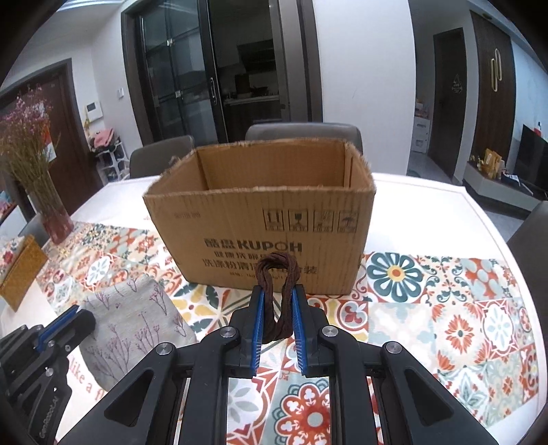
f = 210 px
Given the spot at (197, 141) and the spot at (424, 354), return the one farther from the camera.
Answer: The spot at (197, 141)
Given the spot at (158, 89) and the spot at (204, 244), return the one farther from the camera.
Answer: The spot at (158, 89)
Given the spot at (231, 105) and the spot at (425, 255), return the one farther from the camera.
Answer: The spot at (231, 105)
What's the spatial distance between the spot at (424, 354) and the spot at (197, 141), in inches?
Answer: About 74.3 inches
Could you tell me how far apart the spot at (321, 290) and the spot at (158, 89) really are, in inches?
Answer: About 77.6 inches
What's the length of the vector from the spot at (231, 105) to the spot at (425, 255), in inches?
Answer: About 139.9 inches
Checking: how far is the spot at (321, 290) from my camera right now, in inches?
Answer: About 9.8 inches
